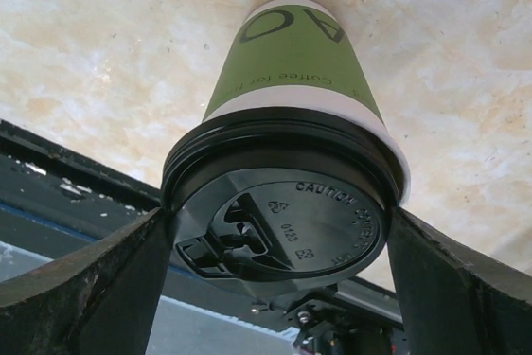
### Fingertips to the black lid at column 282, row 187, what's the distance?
0.027 metres

